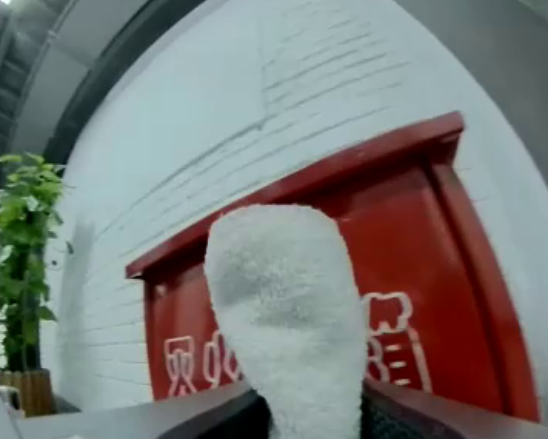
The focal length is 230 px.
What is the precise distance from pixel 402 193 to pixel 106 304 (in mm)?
1093

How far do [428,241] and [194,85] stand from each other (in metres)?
1.128

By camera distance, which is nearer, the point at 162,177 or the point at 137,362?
the point at 137,362

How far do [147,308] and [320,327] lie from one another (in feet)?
0.839

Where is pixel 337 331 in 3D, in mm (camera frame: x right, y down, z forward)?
(21, 39, 72)

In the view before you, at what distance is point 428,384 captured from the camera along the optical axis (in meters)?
0.086

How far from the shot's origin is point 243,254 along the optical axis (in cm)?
8.3

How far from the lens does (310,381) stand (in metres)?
0.065

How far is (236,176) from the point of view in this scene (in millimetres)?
601

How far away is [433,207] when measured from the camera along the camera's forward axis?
0.403 feet

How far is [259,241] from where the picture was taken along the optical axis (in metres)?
0.082

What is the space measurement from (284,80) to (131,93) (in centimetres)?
165.0

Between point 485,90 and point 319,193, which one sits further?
point 485,90

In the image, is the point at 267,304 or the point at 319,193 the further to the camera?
the point at 319,193

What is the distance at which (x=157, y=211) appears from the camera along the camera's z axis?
76.7cm

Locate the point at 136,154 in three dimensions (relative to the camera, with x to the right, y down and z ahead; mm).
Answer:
(-649, -317, 1067)

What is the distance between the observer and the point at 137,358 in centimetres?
62.9

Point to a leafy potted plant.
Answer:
(17,242)
